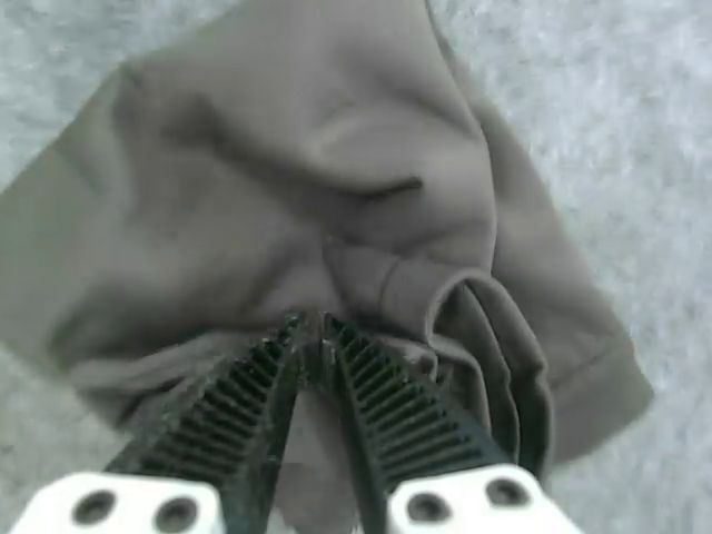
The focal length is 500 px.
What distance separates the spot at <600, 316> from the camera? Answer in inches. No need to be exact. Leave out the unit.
7
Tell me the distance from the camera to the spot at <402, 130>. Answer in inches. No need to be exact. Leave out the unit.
6
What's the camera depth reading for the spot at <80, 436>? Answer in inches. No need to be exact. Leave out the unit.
7
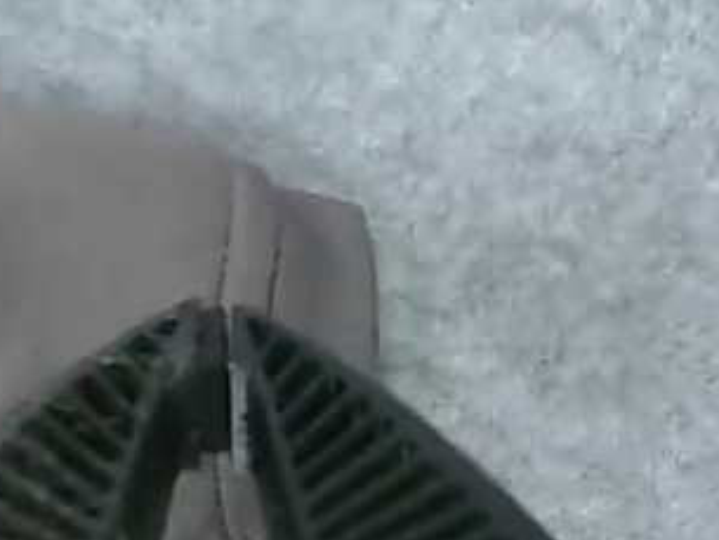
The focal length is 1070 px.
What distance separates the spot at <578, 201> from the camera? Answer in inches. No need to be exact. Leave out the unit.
7
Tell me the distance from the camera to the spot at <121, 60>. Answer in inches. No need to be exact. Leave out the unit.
7
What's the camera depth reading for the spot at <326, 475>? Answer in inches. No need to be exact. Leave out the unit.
4
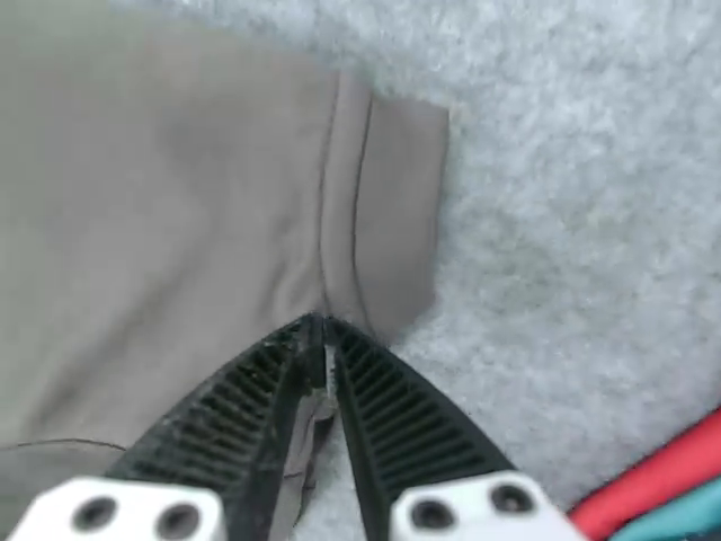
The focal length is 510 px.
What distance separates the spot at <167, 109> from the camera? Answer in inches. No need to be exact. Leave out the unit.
5
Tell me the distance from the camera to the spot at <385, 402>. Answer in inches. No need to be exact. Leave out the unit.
4
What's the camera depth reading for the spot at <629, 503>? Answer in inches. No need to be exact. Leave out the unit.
7
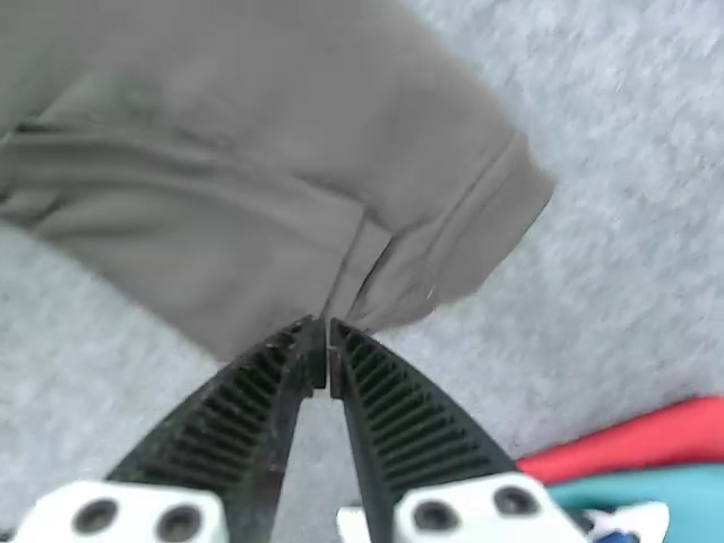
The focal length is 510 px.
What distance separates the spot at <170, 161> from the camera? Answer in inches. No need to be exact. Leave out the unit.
7
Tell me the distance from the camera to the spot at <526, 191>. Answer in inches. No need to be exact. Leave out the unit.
8
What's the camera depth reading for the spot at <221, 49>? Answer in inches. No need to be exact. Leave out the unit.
7
